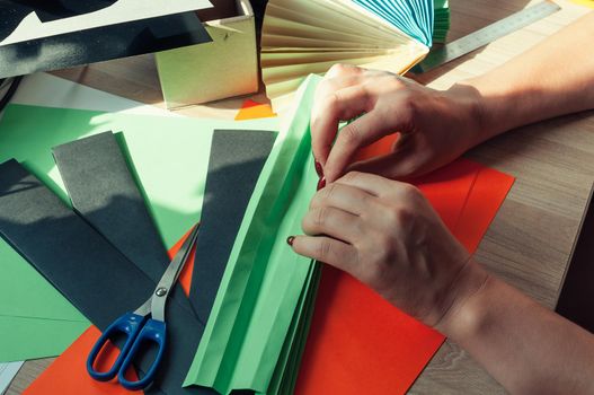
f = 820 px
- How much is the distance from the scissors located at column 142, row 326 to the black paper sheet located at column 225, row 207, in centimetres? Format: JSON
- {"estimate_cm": 13.6}
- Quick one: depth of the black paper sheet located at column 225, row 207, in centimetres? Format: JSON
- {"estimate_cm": 72.9}
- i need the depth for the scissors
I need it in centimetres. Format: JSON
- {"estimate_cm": 65.2}
